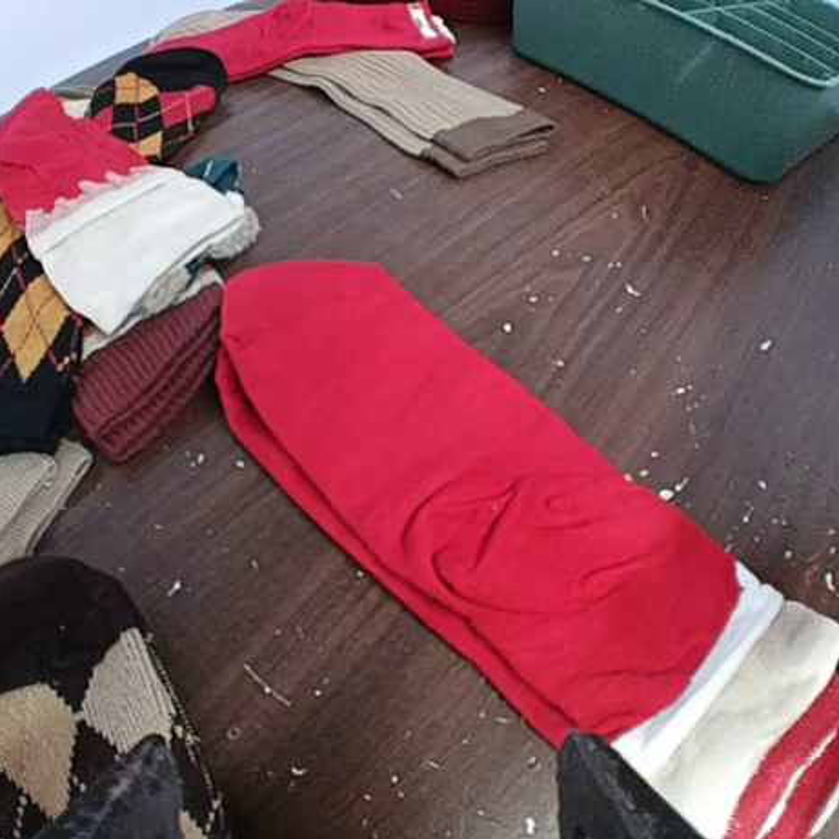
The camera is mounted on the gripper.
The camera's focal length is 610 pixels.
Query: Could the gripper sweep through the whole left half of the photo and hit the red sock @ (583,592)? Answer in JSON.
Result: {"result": "no"}
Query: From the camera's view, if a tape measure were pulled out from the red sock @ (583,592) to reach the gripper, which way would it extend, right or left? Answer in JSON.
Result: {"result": "left"}
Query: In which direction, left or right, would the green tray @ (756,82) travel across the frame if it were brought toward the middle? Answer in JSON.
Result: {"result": "left"}
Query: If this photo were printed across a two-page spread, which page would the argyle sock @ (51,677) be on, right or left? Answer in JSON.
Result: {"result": "left"}
